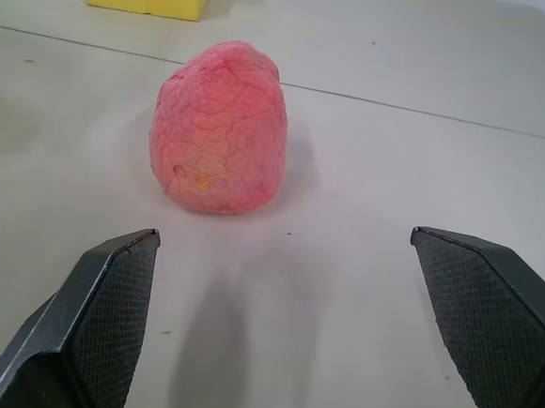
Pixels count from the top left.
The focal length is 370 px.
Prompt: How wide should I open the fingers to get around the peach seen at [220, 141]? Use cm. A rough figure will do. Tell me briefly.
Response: I'd say 5 cm.

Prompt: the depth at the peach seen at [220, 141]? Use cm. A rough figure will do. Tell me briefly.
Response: Close to 14 cm.

